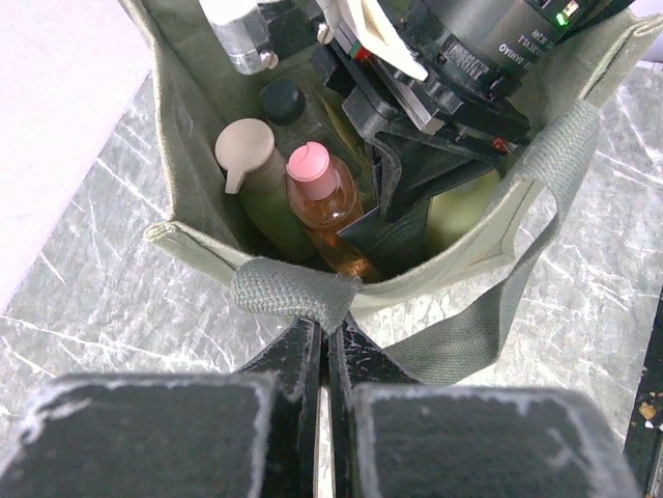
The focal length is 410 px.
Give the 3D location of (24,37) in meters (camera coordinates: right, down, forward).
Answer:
(-0.340, -0.238, 0.447)

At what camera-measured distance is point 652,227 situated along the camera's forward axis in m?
0.41

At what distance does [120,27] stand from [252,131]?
38.3cm

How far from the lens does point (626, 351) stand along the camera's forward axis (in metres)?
0.38

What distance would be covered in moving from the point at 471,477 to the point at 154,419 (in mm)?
24

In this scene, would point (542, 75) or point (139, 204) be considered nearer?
point (542, 75)

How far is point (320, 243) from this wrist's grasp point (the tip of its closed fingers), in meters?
0.19

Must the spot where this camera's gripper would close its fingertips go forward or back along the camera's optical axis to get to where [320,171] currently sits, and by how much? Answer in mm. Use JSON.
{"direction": "forward", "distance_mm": 119}

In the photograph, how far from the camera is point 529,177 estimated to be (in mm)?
147

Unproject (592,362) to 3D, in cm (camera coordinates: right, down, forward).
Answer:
(25.2, 10.7, 38.6)

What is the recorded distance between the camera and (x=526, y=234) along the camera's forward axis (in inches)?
17.07

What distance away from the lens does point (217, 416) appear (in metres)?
0.03

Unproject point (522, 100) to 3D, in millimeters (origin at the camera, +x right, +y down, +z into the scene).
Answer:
(102, -80, 214)

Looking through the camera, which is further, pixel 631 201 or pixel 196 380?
pixel 631 201

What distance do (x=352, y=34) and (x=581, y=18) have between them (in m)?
0.09

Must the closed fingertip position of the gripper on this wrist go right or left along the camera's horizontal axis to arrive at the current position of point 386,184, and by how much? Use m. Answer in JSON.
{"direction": "right", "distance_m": 0.030}

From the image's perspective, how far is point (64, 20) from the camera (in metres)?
0.48

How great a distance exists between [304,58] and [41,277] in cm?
44.8

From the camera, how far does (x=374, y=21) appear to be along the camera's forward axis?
13.7 cm

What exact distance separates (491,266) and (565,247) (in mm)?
79

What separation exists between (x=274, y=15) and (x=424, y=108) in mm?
59

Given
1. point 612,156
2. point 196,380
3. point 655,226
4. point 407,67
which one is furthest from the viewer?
point 612,156

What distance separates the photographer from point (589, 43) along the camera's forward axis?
0.17 metres

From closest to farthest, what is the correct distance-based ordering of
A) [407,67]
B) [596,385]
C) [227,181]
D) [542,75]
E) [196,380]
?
[196,380] → [407,67] → [542,75] → [227,181] → [596,385]

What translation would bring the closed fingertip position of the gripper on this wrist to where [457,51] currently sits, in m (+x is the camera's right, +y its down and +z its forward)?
(0.048, -0.097, 0.007)

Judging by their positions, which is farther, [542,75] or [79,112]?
[79,112]

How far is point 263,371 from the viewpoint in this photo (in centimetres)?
7.8
